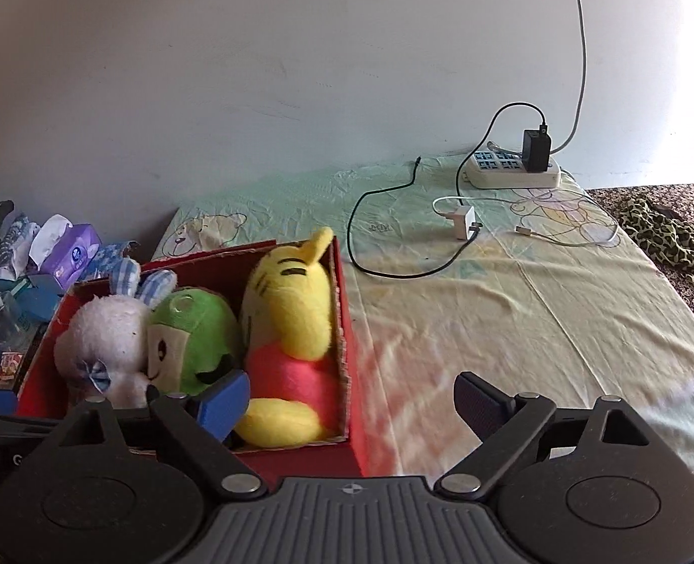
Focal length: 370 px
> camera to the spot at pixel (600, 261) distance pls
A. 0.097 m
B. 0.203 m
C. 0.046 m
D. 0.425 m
D. 0.425 m
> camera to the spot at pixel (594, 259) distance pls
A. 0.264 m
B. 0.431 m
B. 0.431 m
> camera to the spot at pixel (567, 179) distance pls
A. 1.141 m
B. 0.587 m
B. 0.587 m
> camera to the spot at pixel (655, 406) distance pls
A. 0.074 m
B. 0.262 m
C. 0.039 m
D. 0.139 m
B. 0.262 m
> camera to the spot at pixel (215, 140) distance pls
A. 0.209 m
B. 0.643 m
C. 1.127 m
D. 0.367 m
B. 0.643 m
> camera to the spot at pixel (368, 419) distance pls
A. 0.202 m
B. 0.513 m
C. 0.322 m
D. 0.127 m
C. 0.322 m
